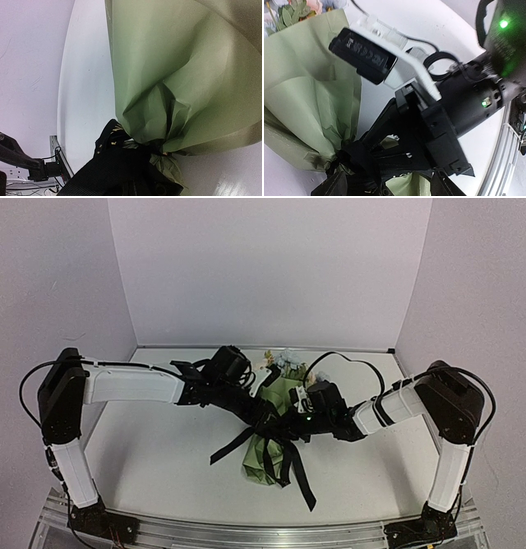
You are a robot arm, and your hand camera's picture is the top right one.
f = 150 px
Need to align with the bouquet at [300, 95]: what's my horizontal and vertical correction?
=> Left: 96 mm / up: 32 mm.
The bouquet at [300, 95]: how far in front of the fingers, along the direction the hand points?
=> Roughly 68 mm.
